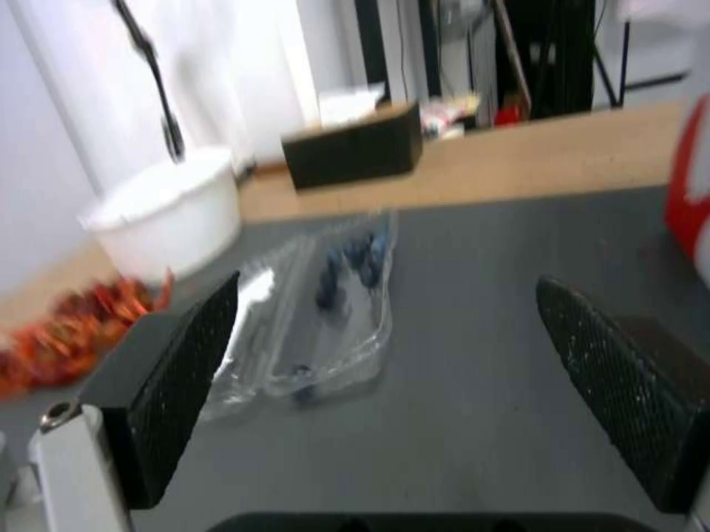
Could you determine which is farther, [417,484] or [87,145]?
[87,145]

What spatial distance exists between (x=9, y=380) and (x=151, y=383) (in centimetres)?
50.5

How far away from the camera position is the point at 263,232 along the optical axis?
564 mm

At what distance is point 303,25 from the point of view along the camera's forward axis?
0.720 metres

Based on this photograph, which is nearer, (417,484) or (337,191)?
(417,484)

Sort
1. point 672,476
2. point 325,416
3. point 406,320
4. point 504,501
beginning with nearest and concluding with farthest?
point 672,476, point 504,501, point 325,416, point 406,320

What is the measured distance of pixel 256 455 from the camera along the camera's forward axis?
249 mm

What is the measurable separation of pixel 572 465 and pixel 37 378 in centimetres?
51.1

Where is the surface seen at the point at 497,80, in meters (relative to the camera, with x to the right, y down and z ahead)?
(0.922, -0.931, 2.328)

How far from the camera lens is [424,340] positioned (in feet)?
0.943

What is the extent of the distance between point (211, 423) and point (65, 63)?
1115mm

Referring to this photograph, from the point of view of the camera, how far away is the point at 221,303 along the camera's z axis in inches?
4.18

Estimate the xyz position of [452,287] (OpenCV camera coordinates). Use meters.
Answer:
(0.088, 0.013, 0.329)

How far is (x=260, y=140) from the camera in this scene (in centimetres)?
81.6

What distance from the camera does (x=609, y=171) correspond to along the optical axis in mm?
411

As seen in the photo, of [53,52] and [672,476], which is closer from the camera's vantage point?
[672,476]

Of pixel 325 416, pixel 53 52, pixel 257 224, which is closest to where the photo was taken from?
pixel 325 416

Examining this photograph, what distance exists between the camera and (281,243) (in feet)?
1.691

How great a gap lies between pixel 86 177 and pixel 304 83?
0.838 metres

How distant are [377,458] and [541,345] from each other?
0.428ft

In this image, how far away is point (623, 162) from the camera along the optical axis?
42.0 centimetres

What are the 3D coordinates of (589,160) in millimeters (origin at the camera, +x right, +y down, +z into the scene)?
(292, -103, 445)

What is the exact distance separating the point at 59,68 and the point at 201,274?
903 millimetres
